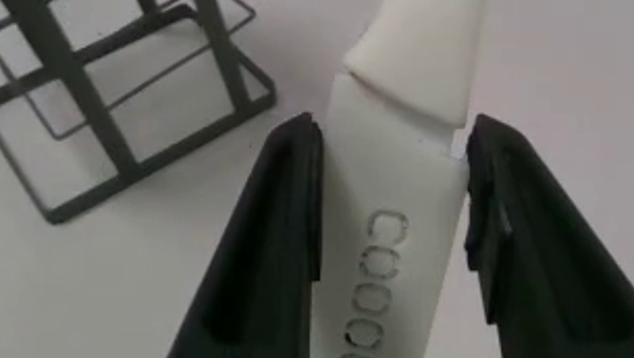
Query: Quick one: the surface at <258, 130> nearer the lens than the surface at <294, 284>?
Result: no
Query: Need depth of the surface at <281, 182> from the camera. Round it.
Result: roughly 0.10 meters
Query: What's the camera's distance to the surface at <248, 252>? Round it.
Result: roughly 0.09 meters
Query: Say the depth of the surface at <125, 202>. Round it.
Result: roughly 0.36 meters
Query: Depth of the surface at <516, 105> from the viewer? Round it.
Result: roughly 0.38 meters
